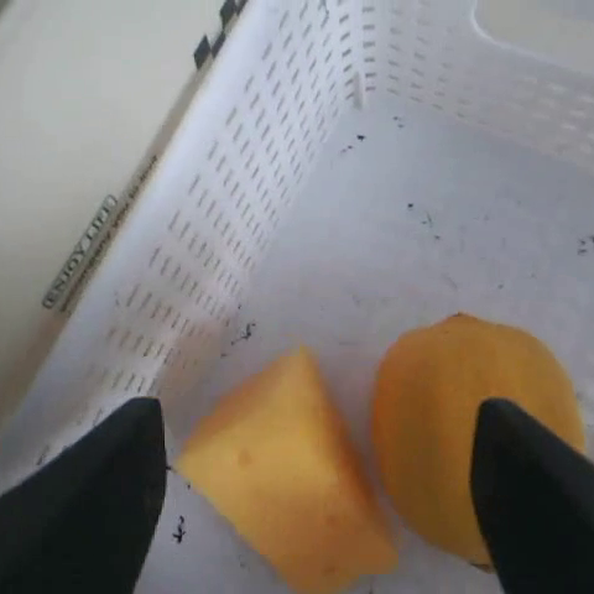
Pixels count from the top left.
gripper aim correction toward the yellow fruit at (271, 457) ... left by 11 mm; down by 34 mm
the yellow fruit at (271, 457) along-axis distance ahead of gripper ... 37 mm
